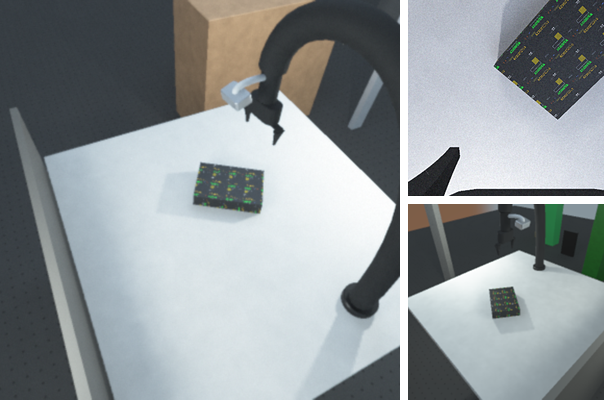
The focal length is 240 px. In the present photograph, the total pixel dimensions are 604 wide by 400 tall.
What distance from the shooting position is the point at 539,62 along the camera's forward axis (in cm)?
37.0

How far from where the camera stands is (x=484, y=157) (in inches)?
19.86

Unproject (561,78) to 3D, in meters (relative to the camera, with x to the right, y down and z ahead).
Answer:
(0.089, -0.032, 0.376)

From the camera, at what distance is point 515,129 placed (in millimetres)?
472

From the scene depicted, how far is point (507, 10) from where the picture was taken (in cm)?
38.6

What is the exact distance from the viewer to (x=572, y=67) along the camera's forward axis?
0.37m

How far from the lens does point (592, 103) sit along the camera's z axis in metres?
0.43

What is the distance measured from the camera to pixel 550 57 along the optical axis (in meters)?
0.36

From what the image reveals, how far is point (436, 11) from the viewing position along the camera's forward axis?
0.40 m

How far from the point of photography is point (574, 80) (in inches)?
14.78
